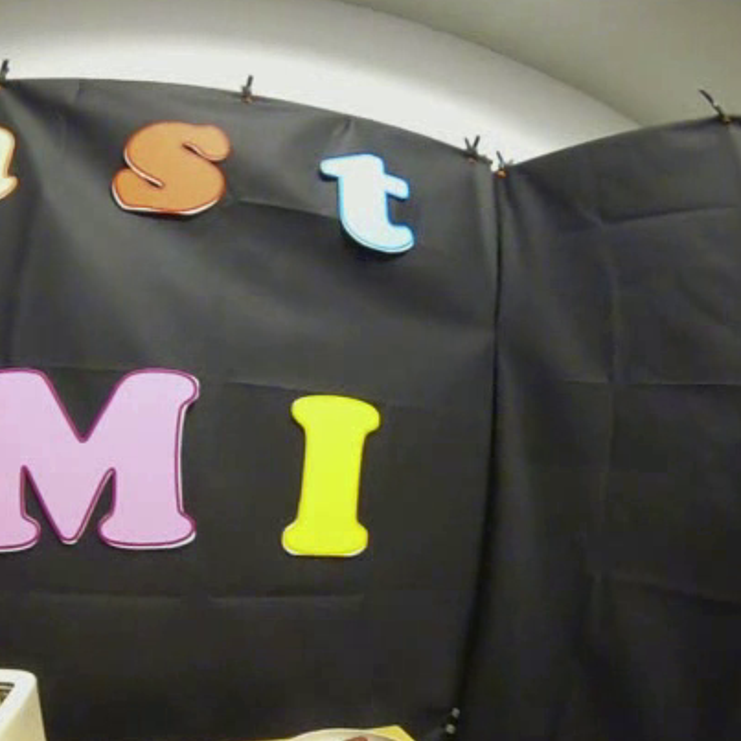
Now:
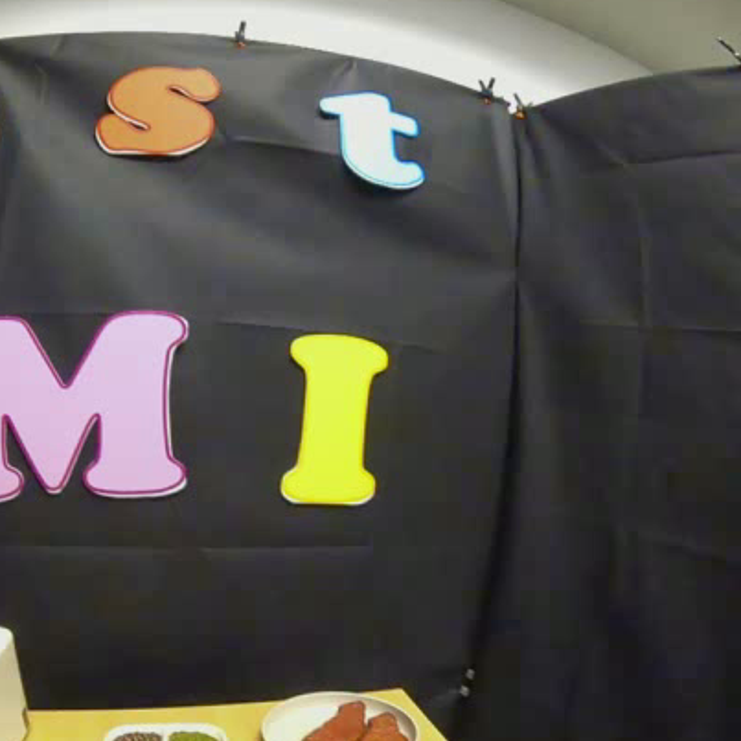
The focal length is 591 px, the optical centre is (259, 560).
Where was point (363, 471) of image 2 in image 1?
[357, 524]
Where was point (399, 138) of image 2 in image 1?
[392, 201]
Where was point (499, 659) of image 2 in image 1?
[483, 696]
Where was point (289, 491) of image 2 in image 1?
[289, 544]
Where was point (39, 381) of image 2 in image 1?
[57, 434]
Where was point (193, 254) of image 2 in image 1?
[203, 313]
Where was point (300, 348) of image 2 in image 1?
[301, 408]
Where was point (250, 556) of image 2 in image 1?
[254, 604]
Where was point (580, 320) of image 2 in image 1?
[555, 378]
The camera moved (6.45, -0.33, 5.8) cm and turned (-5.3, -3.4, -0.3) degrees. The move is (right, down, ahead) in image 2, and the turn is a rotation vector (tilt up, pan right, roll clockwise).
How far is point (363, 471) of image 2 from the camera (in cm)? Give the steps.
In image 1: (357, 524)
Lens distortion: too large to triangulate
Depth by eye ~ 96.9 cm
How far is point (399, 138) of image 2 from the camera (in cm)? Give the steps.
In image 1: (392, 201)
Lens distortion: too large to triangulate
Depth by eye ~ 86.1 cm
